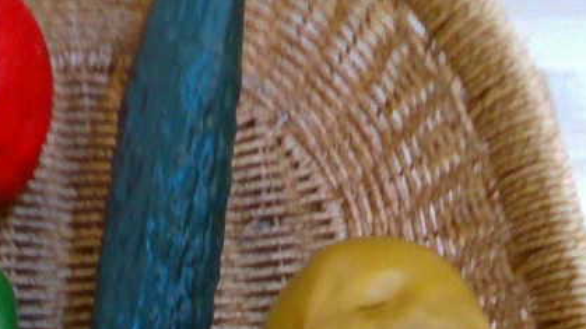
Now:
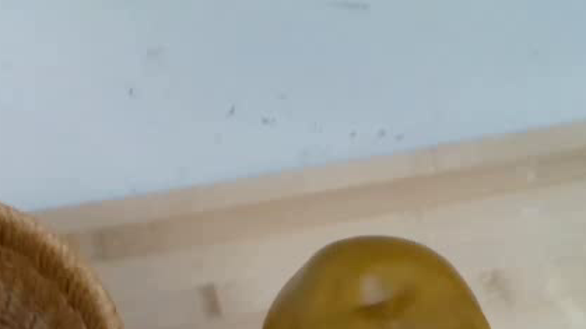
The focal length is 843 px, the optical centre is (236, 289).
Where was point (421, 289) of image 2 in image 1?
moved
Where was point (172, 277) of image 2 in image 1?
hidden
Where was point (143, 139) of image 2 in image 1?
out of view
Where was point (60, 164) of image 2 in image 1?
out of view
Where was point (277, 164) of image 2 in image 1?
out of view
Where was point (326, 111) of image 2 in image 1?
out of view
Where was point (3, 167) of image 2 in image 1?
out of view
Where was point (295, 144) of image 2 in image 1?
out of view
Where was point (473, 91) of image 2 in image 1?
out of view
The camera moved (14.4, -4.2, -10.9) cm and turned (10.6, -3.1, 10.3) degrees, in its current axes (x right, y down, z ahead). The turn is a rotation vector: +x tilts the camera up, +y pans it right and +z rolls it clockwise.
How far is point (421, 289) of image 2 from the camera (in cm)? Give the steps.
In image 1: it moved, so can't triangulate
Estimated depth ~ 17.0 cm
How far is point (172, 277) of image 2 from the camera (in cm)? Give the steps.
In image 1: hidden, so can't triangulate
Estimated depth ~ 46.1 cm
